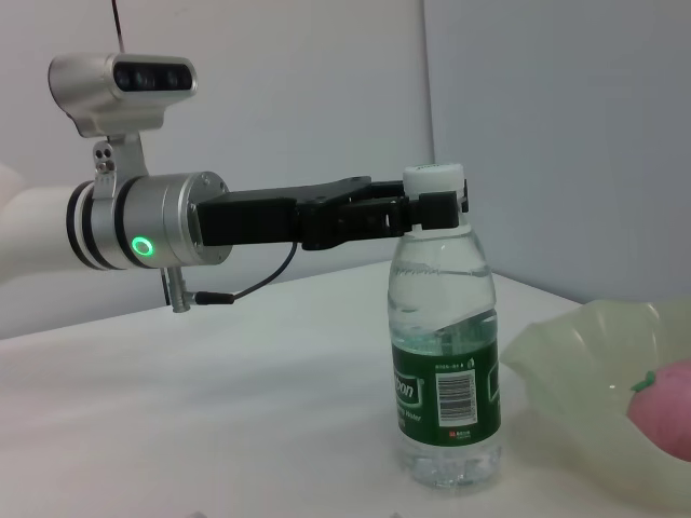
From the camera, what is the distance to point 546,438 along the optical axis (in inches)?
16.06

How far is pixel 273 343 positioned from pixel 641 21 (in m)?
0.413

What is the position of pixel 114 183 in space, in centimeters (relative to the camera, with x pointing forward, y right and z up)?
(39.0, -14.1, 4.6)

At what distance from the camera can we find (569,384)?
42.8 centimetres

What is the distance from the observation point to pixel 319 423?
0.451 metres

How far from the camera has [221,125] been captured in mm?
762

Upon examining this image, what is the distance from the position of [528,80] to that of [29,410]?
539 mm

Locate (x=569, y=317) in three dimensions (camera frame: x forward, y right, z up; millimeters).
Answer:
(462, 152, -40)

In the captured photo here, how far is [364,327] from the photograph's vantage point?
627mm

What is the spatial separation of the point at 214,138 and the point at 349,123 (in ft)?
0.549

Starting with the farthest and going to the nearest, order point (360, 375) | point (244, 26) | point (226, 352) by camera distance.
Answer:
point (244, 26)
point (226, 352)
point (360, 375)

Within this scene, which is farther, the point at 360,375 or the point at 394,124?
the point at 394,124

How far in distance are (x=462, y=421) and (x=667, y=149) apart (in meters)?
0.314

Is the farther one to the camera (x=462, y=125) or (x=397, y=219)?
(x=462, y=125)

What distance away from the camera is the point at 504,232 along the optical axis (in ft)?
2.434

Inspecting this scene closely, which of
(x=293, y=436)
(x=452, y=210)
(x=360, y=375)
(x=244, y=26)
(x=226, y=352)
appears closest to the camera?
(x=452, y=210)

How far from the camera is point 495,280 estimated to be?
0.740m

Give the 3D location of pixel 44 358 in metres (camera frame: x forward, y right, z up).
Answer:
(0.618, -0.288, -0.092)

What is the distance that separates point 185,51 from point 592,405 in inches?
22.08

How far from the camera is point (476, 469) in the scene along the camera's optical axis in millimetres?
361

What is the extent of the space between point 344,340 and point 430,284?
26.8 cm

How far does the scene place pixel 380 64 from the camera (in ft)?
2.655

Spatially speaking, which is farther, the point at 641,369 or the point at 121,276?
the point at 121,276
